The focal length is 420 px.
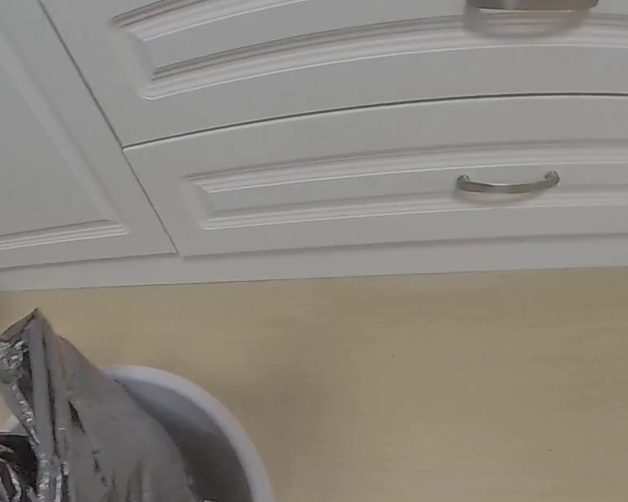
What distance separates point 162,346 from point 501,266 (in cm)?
47.7

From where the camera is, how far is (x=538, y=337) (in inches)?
19.94

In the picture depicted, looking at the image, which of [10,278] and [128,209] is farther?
[10,278]

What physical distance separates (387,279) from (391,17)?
0.345 m

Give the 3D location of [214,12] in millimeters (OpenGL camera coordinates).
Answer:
(-72, 200, -322)

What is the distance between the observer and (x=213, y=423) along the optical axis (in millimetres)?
242

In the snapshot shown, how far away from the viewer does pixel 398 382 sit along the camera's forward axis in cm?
49.0

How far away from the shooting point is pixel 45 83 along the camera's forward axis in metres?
0.353

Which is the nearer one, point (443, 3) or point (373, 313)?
point (443, 3)

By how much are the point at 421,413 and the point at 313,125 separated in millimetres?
327

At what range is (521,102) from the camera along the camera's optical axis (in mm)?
382

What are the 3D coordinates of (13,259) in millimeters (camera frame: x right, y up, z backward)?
(-485, -5, -569)

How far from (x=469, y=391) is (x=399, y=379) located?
81 mm

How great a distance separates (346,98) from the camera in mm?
387

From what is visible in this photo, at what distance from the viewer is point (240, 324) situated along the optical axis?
56.7cm

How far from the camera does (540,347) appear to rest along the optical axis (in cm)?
49.9

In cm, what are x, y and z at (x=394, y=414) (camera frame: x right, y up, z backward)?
(9.7, -18.0, -46.3)

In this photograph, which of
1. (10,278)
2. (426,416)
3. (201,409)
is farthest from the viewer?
(10,278)

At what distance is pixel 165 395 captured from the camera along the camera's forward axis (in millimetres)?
262

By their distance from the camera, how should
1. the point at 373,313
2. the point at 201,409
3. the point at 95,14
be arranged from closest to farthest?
the point at 201,409 → the point at 95,14 → the point at 373,313

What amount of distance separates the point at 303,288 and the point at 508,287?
10.84 inches

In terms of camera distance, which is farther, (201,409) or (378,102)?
(378,102)

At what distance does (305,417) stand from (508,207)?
12.96 inches
